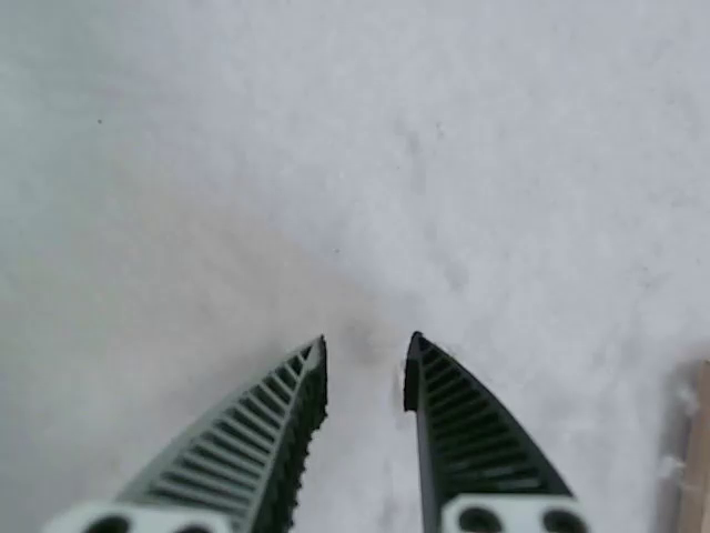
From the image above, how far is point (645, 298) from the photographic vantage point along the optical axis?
0.132 meters

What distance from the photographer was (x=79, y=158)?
0.136 meters

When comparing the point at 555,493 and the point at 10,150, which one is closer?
the point at 555,493

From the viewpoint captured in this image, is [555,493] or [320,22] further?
[320,22]

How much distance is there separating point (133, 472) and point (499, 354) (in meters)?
0.107

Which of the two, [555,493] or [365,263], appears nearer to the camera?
[555,493]

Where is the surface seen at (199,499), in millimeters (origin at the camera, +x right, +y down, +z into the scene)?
(-25, 36, 80)

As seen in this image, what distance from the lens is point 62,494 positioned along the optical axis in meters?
0.143

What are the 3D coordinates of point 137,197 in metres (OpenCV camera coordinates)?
(-0.059, -0.019, 0.136)

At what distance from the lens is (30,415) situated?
0.142 m

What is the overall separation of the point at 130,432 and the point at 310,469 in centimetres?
5.1

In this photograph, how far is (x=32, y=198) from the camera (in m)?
0.137

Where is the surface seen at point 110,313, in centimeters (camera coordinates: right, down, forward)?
(-6.7, 1.2, 13.8)

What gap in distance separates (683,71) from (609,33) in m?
0.021

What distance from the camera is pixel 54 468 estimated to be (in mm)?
143

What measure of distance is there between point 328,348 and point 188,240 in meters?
0.048

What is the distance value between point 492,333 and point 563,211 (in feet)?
0.121

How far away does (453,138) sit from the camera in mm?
131

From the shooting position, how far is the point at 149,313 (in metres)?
0.138

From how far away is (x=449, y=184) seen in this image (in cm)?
13.2

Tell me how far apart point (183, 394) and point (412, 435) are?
6.4 cm
